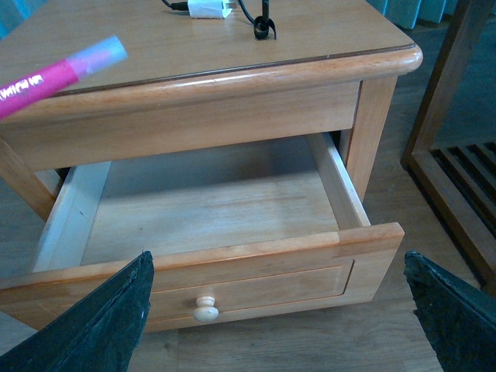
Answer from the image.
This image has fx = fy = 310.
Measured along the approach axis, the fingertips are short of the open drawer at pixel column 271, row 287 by 0.140 m.
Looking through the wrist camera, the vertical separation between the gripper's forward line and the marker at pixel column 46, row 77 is 0.035 m up.
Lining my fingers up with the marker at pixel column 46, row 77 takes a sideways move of 0.133 m to the left.
